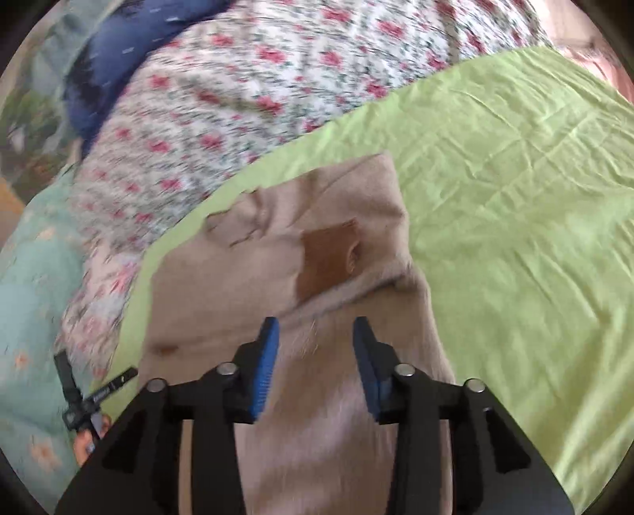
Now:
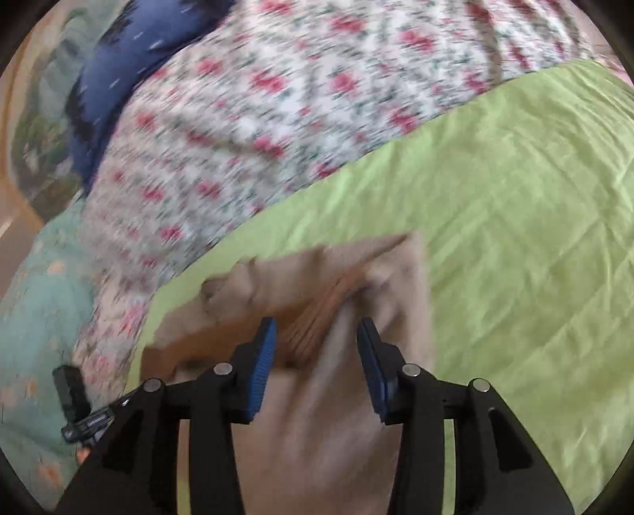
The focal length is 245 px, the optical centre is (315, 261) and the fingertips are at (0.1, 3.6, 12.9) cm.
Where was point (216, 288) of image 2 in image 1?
[218, 220]
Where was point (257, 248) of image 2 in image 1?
[257, 184]
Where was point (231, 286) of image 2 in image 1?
[234, 213]
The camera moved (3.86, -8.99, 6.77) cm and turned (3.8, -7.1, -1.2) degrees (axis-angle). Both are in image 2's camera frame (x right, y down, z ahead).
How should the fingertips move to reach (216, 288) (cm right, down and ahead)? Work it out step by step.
Same point in image 1: (218, 220)
Lens distortion: too large to triangulate
Depth ≈ 35.0 cm
Right of the camera ≈ -15.0 cm
Down from the camera ≈ 4.1 cm
From the fingertips = (right, down, depth) - fingertips = (-15.0, 4.1, 35.0) - (0.1, 3.6, 12.9) = (-15.1, 0.5, 22.1) cm
Between the fingers? no
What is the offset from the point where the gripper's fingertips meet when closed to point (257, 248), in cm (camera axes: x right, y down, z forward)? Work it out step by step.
Same point in image 1: (257, 184)
Lens distortion: too large to triangulate
Depth ≈ 36.7 cm
Right of the camera = (x - centre x) * depth / focal length = (257 - 315) * 36.7 / 245 = -8.7 cm
Down from the camera = (y - centre y) * depth / focal length = (248 - 261) * 36.7 / 245 = -1.9 cm
From the fingertips = (right, down, depth) - fingertips = (-8.7, -1.9, 36.7) - (0.1, 3.6, 12.9) = (-8.8, -5.5, 23.8) cm
Between the fingers? no
